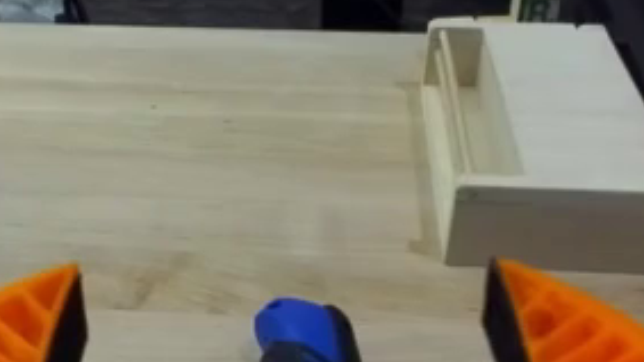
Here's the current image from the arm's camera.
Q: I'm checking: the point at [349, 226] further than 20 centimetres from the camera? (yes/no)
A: yes
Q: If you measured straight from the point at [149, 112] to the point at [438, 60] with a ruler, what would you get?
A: 19.3 centimetres
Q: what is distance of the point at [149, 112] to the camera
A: 54.9 centimetres
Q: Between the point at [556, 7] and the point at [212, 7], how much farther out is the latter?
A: 227.6 centimetres
